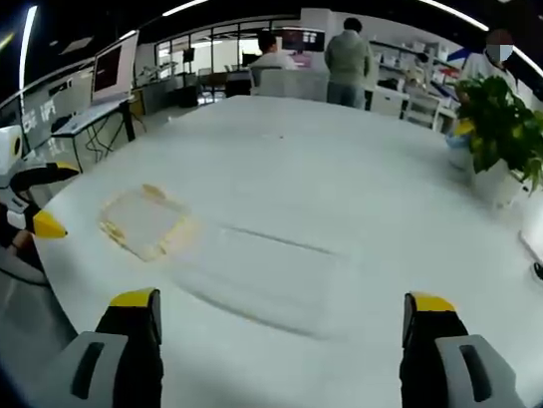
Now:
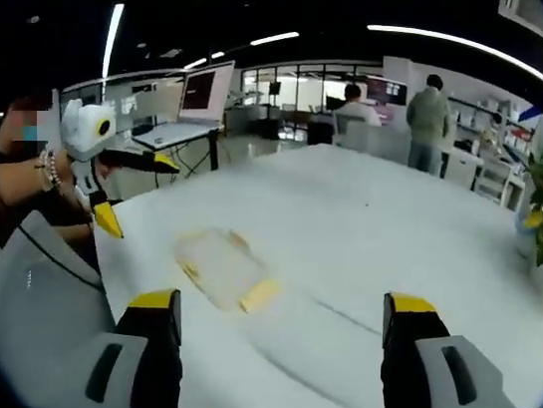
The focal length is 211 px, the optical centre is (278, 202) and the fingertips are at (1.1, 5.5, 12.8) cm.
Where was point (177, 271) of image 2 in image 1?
[105, 238]
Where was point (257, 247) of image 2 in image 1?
[173, 195]
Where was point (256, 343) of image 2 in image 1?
[178, 281]
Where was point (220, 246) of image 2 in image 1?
[141, 205]
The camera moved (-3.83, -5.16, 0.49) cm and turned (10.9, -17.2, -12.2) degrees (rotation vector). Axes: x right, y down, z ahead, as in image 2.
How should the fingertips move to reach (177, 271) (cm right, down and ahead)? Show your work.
Same point in image 1: (105, 238)
Lens distortion: too large to triangulate
Estimated depth ≈ 29.7 cm
Right of the camera ≈ -16.1 cm
Down from the camera ≈ 11.1 cm
From the fingertips = (right, down, depth) − fingertips = (-16.1, 11.1, 29.7) − (1.1, 5.5, 12.8) = (-17.2, 5.6, 16.9) cm
Would the fingertips close on that exact spot? no
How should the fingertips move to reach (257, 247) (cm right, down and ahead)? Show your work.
Same point in image 1: (173, 195)
Lens distortion: too large to triangulate
Estimated depth ≈ 36.6 cm
Right of the camera ≈ -3.7 cm
Down from the camera ≈ 8.1 cm
From the fingertips = (right, down, depth) − fingertips = (-3.7, 8.1, 36.6) − (1.1, 5.5, 12.8) = (-4.8, 2.6, 23.8) cm
Would the fingertips close on that exact spot? no
